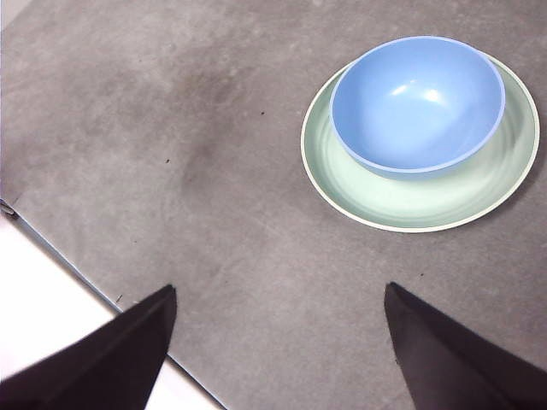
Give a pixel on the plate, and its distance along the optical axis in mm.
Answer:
(427, 201), 338 mm

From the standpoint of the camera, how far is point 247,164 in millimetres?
407

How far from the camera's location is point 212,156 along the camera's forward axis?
0.424 meters

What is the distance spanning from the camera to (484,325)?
288 mm

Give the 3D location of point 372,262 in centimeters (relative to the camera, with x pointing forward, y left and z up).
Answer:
(33.0, -7.9, -5.0)

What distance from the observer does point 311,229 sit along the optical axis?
1.175 ft

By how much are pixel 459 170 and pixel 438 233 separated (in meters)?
0.063

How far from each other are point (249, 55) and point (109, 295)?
0.316m

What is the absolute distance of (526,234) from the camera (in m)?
0.306

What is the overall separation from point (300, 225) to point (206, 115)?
0.185 m

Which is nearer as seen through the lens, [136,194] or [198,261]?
[198,261]

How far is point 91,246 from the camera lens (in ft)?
1.382

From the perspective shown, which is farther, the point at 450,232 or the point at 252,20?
the point at 252,20

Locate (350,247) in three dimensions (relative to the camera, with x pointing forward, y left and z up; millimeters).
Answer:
(341, -62, -39)

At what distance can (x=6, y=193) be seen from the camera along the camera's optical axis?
1.621ft

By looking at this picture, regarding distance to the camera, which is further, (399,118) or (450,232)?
(399,118)

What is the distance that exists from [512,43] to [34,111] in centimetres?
60.1

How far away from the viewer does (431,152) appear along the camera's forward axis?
0.358m
